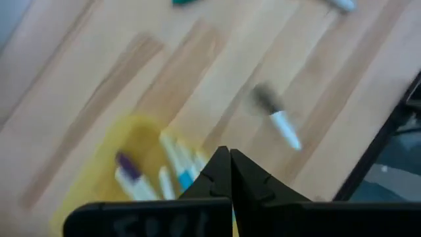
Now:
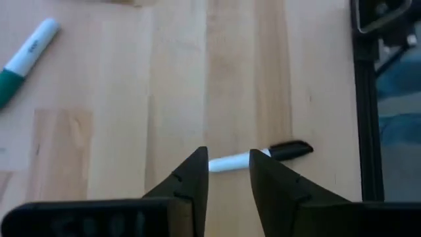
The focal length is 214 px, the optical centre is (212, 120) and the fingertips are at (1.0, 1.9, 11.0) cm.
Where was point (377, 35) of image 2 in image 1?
[414, 110]
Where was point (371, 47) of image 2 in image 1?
[406, 114]
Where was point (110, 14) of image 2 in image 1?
out of view
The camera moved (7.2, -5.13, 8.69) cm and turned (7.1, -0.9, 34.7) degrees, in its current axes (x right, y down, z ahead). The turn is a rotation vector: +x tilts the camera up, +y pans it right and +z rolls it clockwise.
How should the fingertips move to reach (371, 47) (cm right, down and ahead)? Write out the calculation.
Same point in image 1: (406, 114)
Lens distortion: small, but there's too little parallax to triangulate reliably
Depth ≈ 18.8 cm
Right of the camera ≈ 14.3 cm
Down from the camera ≈ -6.6 cm
From the fingertips = (right, down, depth) - fingertips = (14.3, -6.6, 18.8) - (1.0, 1.9, 11.0) = (13.3, -8.5, 7.8) cm
If I closed now, would that point be between the fingertips? no
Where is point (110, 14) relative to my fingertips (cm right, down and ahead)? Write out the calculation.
Same point in image 1: out of view, so can't triangulate
Depth ≈ 17.9 cm
Right of the camera ≈ -8.6 cm
Down from the camera ≈ -9.0 cm
From the fingertips = (right, down, depth) - fingertips = (-8.6, -9.0, 17.9) - (1.0, 1.9, 11.0) = (-9.6, -10.9, 6.9) cm
If I closed now, would that point be between the fingertips? no
